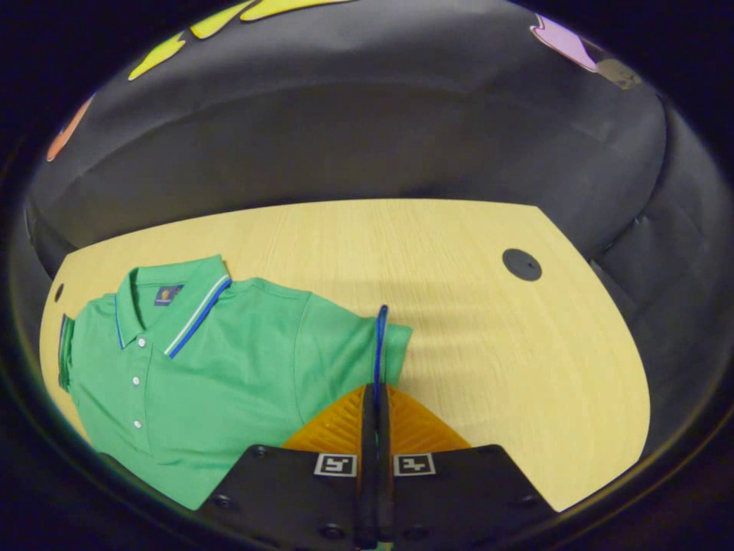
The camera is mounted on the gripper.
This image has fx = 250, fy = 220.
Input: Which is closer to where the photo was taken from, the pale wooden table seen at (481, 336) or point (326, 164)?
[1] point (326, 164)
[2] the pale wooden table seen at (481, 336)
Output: [2]
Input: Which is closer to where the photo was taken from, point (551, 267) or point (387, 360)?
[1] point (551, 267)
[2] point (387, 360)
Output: [2]
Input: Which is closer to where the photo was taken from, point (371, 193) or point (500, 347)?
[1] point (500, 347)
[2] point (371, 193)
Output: [1]
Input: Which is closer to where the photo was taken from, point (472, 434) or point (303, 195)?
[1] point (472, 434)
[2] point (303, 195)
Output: [1]
